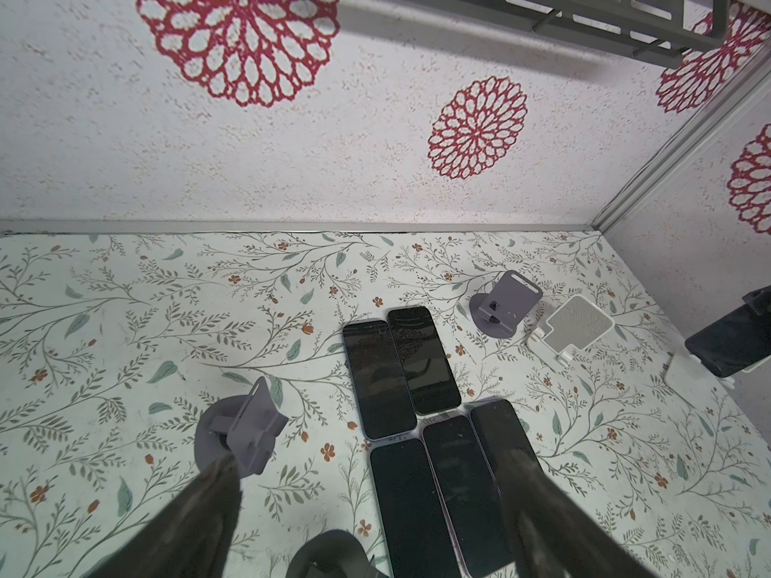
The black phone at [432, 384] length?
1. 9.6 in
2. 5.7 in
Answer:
2
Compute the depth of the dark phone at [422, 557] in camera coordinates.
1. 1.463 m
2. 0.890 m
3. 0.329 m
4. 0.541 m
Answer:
3
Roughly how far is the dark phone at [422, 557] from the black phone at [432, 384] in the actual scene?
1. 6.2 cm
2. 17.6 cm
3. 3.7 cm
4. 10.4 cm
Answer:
2
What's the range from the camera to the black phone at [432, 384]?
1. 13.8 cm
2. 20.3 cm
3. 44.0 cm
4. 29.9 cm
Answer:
3
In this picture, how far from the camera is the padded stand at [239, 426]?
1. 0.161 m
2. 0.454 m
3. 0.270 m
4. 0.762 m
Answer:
3
